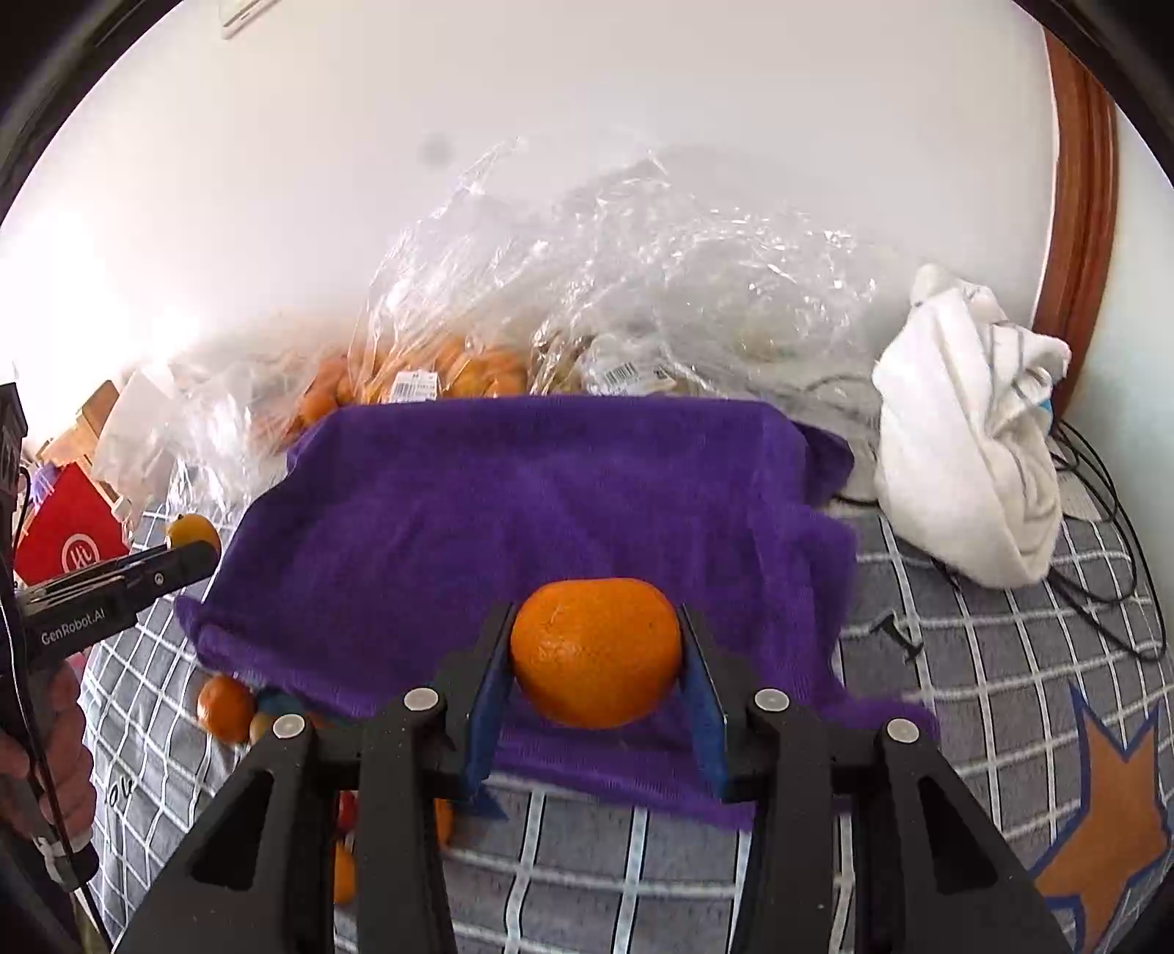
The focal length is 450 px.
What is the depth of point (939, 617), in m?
0.176
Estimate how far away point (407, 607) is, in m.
0.226
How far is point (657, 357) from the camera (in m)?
0.290
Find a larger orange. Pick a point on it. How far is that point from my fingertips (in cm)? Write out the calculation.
Where the fingertips would meet: at (600, 624), depth ≈ 12.9 cm
Larger orange: at (593, 647), depth ≈ 9.1 cm
Ahead = object depth - fingertip depth = 9.1 - 12.9 = -3.8 cm
Right of the fingertips ≈ -0.2 cm
Down from the fingertips ≈ -0.6 cm
Straight-line distance = √(ahead² + right² + down²) = √((-3.8)² + (-0.2)² + (-0.6)²) = 3.9 cm
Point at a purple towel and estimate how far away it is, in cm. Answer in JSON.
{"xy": [405, 518], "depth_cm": 27.1}
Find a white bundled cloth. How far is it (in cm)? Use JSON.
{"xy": [968, 485], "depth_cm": 16.6}
